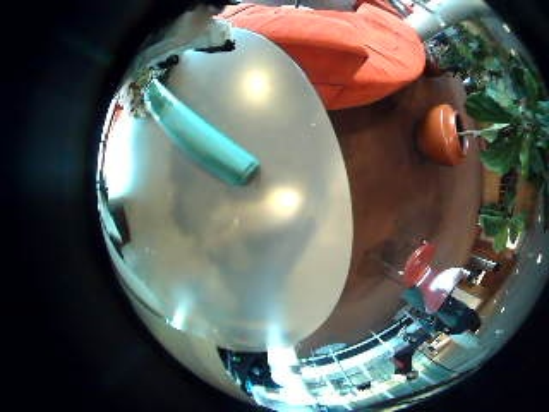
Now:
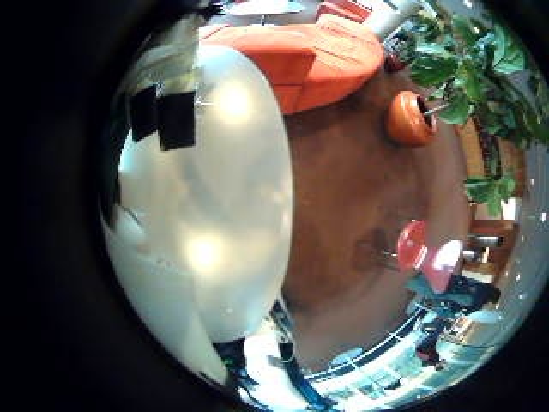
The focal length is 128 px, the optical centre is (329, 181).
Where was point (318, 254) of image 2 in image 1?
hidden
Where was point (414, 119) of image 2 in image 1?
[449, 138]
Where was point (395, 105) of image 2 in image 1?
[432, 118]
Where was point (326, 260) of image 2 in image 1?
hidden
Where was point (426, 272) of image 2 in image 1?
[423, 290]
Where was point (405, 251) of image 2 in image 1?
[411, 269]
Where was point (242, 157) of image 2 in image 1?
[299, 238]
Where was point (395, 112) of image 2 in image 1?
[431, 125]
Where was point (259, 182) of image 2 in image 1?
[318, 264]
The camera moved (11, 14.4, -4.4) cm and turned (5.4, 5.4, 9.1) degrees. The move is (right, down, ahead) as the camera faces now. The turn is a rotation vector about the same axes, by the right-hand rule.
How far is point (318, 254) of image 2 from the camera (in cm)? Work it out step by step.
Match in image 1: hidden, so can't triangulate
Depth by eye ~ 100.6 cm
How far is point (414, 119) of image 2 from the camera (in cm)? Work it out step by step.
Match in image 1: (449, 138)
Lens distortion: too large to triangulate
Depth by eye ~ 102.0 cm
